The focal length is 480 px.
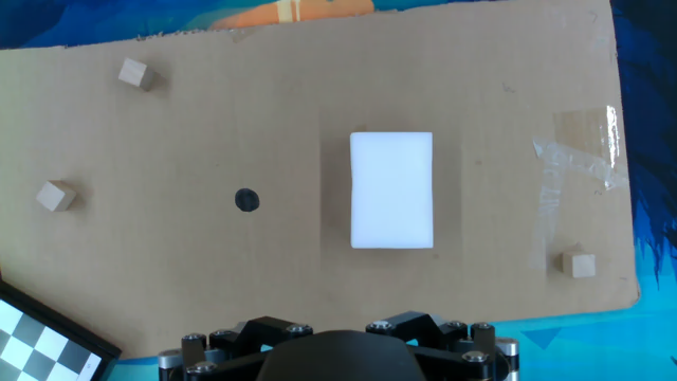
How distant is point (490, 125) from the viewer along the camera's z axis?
0.443 meters

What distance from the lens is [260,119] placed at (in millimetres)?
439

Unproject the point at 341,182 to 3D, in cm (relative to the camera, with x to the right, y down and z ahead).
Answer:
(-0.1, -1.4, 44.1)

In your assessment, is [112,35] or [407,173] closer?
[407,173]

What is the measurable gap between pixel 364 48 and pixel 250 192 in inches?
6.66

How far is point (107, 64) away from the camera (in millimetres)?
436

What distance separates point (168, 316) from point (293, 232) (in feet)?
0.451

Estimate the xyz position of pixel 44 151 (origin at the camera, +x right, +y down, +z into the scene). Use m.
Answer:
(-0.270, -0.041, 0.435)

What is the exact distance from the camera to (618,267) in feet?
1.461

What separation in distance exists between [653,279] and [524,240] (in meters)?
0.127

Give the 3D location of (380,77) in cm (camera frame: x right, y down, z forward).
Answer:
(3.5, -11.0, 44.1)

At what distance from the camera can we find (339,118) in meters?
0.441

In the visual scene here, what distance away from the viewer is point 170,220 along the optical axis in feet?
1.435

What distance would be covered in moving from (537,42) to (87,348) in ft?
1.590

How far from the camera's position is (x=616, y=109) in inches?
17.50

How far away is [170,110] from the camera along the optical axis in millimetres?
437

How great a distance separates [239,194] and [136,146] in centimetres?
10.2

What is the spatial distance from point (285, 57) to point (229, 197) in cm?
13.8

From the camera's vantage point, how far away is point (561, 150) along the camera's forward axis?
0.444 m

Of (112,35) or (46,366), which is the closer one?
(46,366)

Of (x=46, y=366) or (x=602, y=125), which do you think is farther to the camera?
(x=602, y=125)
